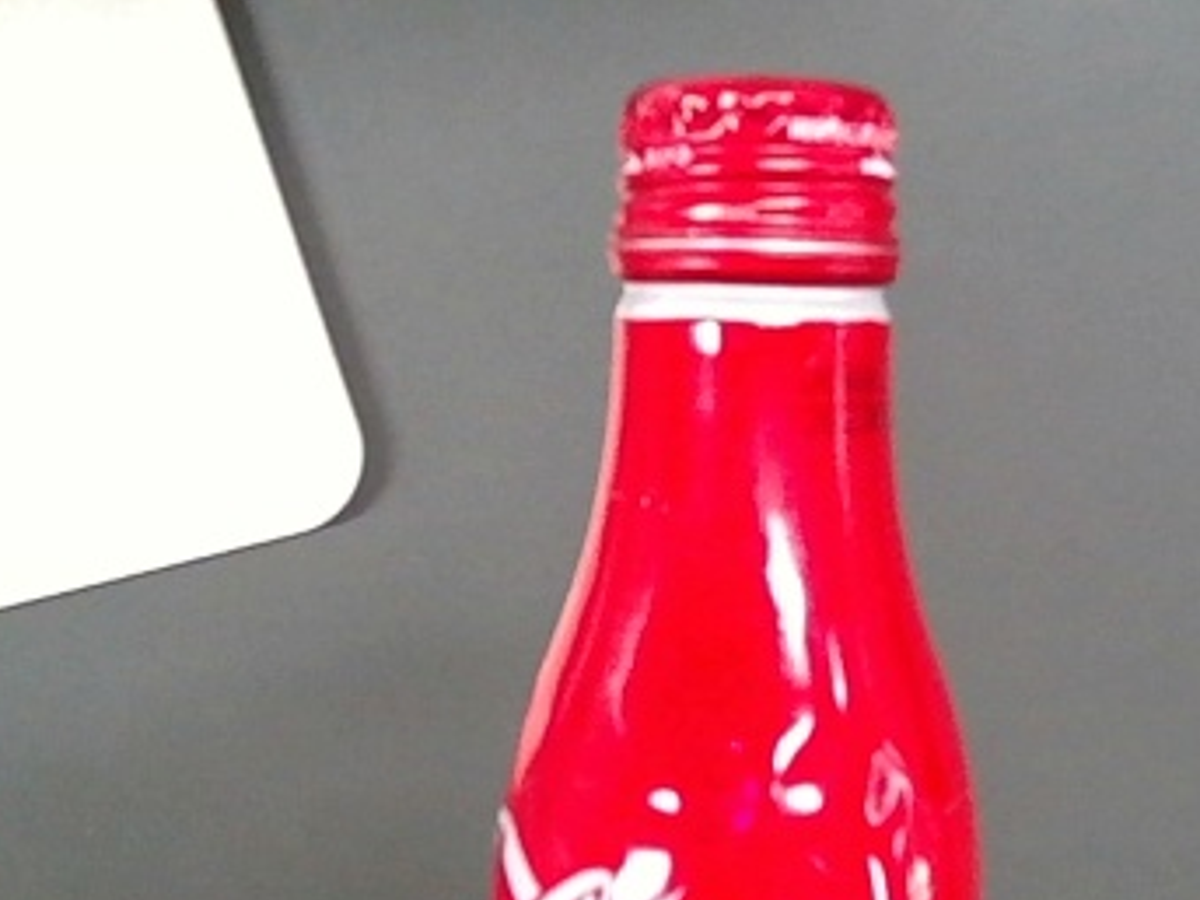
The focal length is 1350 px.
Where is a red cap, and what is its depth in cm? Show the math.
Position in the image: (760, 180)
Edges: (623, 175), (888, 183)
Apparent size = √((888 - 623)² + (183 - 175)²) = 265 px
True size ≈ 2.5 cm
Distance = focal length · true size / apparent size = 1350 · 2.5 / 265 = 12.7 cm
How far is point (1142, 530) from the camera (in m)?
0.557
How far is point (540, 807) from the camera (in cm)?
12.9
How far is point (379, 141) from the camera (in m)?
0.507
